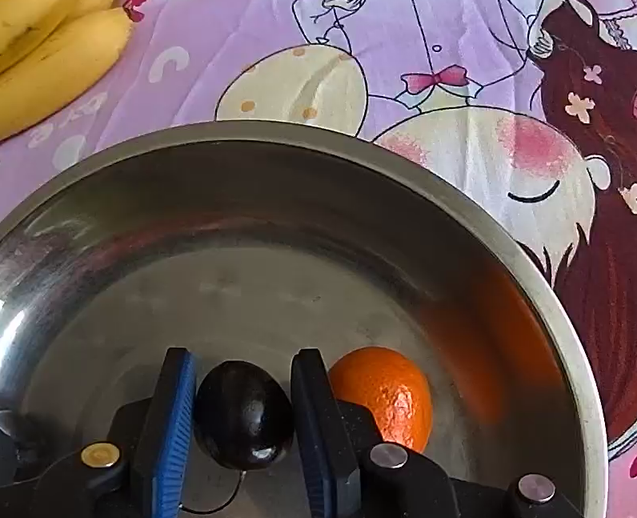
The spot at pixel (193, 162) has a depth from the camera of 15.7 centimetres.
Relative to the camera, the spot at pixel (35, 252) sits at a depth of 16.0 centimetres.
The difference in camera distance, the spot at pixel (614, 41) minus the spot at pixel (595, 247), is 2.3 centimetres.
